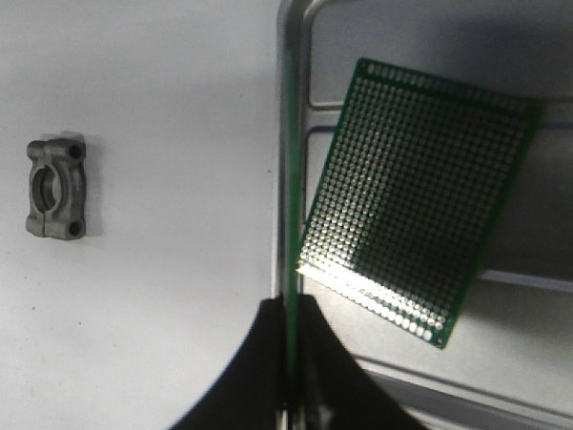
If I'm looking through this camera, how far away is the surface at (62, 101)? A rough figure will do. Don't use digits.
Two hundred fifty-eight millimetres
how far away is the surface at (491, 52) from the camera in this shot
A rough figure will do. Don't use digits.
One hundred thirty-eight millimetres
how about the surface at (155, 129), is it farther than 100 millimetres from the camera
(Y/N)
Y
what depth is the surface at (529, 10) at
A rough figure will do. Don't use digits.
One hundred thirty-two millimetres
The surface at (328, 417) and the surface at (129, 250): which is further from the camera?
The surface at (129, 250)
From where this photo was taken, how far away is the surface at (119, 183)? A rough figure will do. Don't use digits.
Two hundred thirty-seven millimetres
